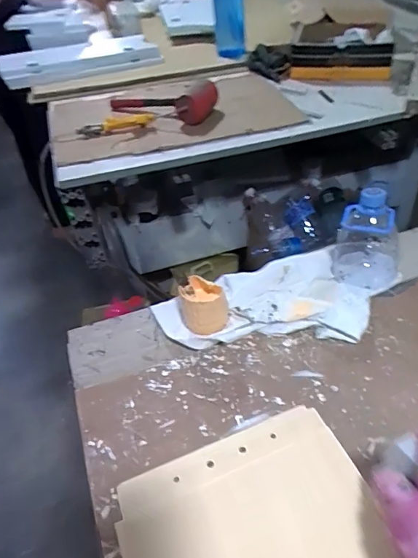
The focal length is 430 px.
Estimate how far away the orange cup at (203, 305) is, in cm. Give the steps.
Edge pixels: (199, 276), (199, 335)
Physical span ≈ 7.9 cm
Span in the image = 335 - 276 = 59 px
Depth = focal length · physical span / span in the image = 430 · 7.9 / 59 = 57.6 cm
